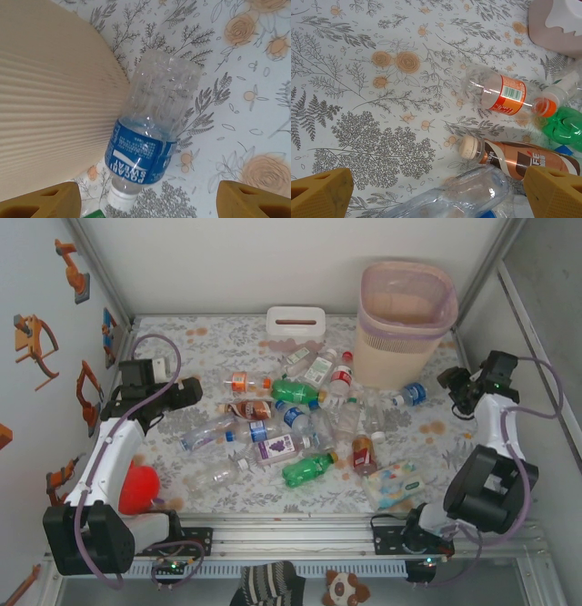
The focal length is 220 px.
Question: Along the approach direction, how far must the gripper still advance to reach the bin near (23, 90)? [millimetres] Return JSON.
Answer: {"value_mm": 67}

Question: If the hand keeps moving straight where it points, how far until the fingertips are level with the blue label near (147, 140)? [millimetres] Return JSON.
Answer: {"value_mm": 95}

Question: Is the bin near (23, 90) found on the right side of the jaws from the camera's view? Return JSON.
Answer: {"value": false}

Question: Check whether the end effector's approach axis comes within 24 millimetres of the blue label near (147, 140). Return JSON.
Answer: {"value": false}

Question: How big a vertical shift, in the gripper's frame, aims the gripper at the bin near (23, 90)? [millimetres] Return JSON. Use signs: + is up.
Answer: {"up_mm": 21}

